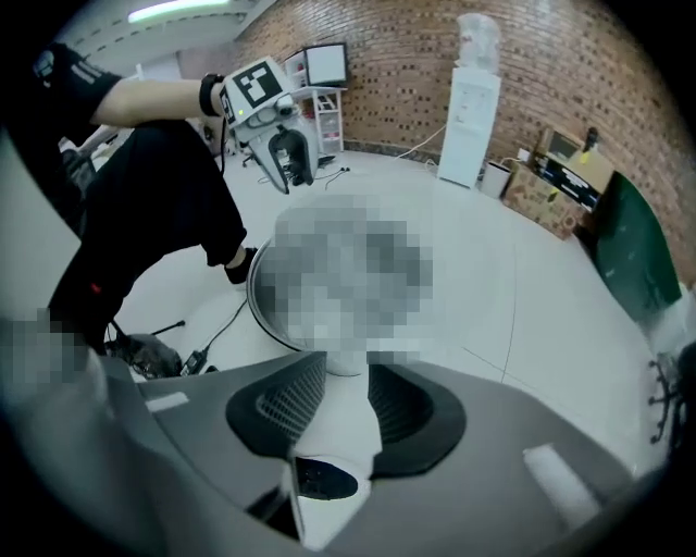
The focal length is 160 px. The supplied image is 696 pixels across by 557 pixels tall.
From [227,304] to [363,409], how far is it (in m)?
0.56

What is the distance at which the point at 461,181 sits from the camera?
3.365 feet

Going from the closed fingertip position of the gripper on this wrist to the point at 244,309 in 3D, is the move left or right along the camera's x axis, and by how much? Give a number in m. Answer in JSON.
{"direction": "left", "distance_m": 0.356}

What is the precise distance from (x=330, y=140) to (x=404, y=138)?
0.85 metres

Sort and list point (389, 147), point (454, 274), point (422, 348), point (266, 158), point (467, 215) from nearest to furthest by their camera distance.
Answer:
1. point (266, 158)
2. point (422, 348)
3. point (454, 274)
4. point (467, 215)
5. point (389, 147)

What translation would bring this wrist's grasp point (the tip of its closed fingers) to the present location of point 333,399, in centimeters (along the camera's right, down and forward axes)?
(-2.9, 26.2, 23.7)

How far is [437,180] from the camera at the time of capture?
43.74 inches

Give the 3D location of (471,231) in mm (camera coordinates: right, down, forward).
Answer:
(629, -211, 705)

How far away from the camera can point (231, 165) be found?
2175mm

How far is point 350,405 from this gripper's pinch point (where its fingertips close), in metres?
0.35

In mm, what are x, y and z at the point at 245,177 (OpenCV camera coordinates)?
(-1142, -1054, 1496)

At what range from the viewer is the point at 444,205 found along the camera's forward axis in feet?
2.82

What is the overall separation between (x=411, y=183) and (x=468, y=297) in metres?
0.93

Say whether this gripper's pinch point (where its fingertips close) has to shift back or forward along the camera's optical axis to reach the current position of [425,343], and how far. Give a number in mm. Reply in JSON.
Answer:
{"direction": "forward", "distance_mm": 309}

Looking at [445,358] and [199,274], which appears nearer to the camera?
[445,358]

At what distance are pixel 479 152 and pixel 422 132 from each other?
2.348 feet

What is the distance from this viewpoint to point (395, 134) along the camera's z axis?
139.3cm

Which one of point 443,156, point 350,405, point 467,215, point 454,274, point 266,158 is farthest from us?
point 443,156

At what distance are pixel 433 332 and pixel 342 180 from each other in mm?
1155

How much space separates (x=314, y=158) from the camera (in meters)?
0.24

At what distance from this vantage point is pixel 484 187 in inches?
38.40

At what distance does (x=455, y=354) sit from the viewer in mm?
385

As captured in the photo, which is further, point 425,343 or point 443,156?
point 443,156

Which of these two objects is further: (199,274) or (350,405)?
(199,274)

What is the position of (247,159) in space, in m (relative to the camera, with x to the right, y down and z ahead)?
(-1.388, -1.565, 1.782)

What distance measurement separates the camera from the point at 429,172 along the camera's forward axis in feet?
4.00

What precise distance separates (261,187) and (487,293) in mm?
1639
